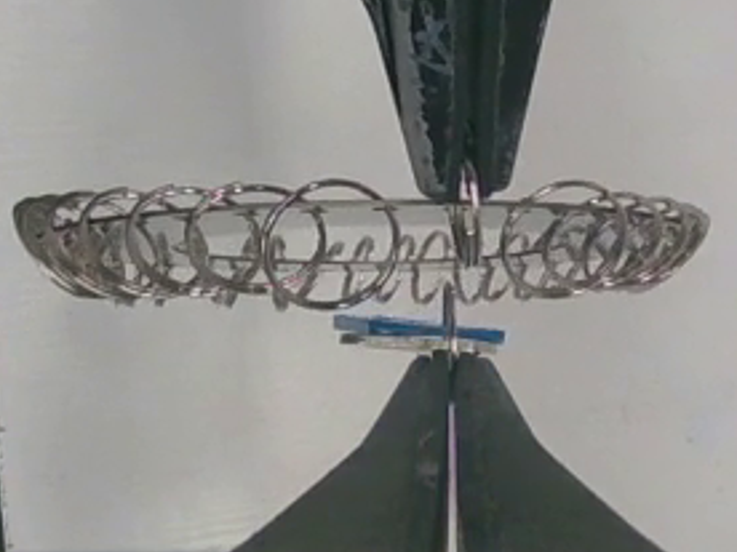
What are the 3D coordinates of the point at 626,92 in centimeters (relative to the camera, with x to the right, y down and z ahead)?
(12.4, -8.9, 49.1)

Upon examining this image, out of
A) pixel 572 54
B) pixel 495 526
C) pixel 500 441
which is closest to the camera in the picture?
pixel 495 526

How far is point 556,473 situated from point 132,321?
0.353m

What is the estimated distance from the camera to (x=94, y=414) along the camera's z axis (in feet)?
1.402

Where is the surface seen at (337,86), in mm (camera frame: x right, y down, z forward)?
(-13, -84, 461)

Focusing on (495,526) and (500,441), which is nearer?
(495,526)

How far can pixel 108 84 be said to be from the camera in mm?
441

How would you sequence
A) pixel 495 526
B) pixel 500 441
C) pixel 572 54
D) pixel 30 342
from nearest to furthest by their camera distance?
1. pixel 495 526
2. pixel 500 441
3. pixel 30 342
4. pixel 572 54

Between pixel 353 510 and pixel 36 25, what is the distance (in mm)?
391

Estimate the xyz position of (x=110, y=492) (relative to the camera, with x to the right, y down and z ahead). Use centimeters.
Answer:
(-10.2, 8.6, 42.6)

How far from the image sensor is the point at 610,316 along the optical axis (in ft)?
1.568

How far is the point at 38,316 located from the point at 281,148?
120 millimetres

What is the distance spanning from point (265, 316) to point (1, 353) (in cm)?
10.4

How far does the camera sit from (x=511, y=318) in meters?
0.466

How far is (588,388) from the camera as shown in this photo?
0.472 metres

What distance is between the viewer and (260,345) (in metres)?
0.443

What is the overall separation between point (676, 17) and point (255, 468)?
11.58 inches

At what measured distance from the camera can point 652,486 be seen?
1.558ft

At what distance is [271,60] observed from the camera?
17.93 inches

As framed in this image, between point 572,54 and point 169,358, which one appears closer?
point 169,358

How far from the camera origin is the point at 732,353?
0.490m

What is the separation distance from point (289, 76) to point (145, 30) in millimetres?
63
